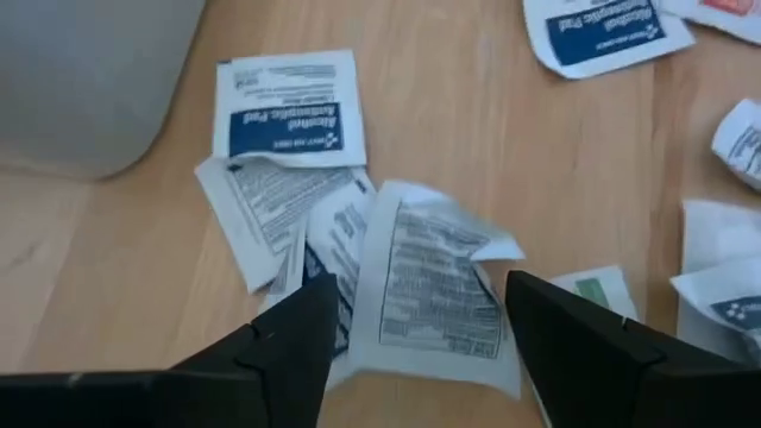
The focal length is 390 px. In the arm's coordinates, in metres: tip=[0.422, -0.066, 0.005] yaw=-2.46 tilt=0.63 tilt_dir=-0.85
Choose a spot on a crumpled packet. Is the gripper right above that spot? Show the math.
Crumpled packet: at (434, 285)
Where the gripper would land: (418, 285)
Offset right in the image ~ 0.005 m
Offset up in the image ~ 0.000 m
Image right, in the arm's axes = (cos(yaw), sin(yaw)) = (cos(-2.46), sin(-2.46)) = (-0.777, -0.630)
Image up, in the arm's axes = (-sin(yaw), cos(yaw)) = (0.630, -0.777)
Move = offset right * image right + offset up * image up = 0.005 * (-0.777, -0.630) + 0.000 * (0.630, -0.777) = (-0.004, -0.003) m
Target = tip + move = (0.422, -0.066) + (-0.004, -0.003) = (0.418, -0.069) m
Distance to move = sqrt((-0.004)**2 + (-0.003)**2) = 0.005 m
Lined up (within 0.02 m)? 0.005 < 0.02, so yes
